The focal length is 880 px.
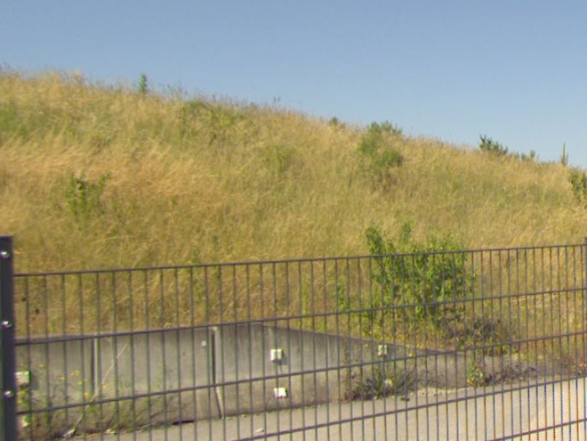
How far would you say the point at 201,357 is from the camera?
8.26 m

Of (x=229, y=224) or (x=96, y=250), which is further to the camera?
(x=229, y=224)

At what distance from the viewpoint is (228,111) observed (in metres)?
26.8

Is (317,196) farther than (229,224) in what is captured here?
Yes

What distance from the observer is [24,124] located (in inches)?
743

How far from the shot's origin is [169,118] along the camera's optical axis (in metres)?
21.7

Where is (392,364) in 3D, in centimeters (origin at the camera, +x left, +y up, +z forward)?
(-102, -141, 903)

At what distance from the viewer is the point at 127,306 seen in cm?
1208

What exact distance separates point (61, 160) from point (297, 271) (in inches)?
180

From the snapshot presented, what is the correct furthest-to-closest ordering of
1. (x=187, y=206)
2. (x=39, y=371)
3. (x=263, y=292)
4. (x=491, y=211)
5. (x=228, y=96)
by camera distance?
(x=228, y=96), (x=491, y=211), (x=187, y=206), (x=263, y=292), (x=39, y=371)

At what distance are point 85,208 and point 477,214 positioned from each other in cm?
842

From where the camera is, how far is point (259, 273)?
13.4 m

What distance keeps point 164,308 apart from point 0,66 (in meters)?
12.4

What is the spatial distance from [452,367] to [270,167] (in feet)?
32.3

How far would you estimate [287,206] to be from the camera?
1677 cm

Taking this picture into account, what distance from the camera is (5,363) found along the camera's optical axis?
7.60 m

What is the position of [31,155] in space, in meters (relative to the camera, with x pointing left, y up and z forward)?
(3.87, 0.96, 14.94)

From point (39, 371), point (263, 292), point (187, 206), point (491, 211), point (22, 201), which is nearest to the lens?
point (39, 371)

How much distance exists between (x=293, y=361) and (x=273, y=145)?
1171 cm

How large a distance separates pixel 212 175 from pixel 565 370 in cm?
841

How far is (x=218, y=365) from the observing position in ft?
27.2

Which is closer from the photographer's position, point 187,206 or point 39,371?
point 39,371

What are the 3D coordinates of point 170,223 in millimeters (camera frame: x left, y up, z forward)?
(1828, -43, 14754)
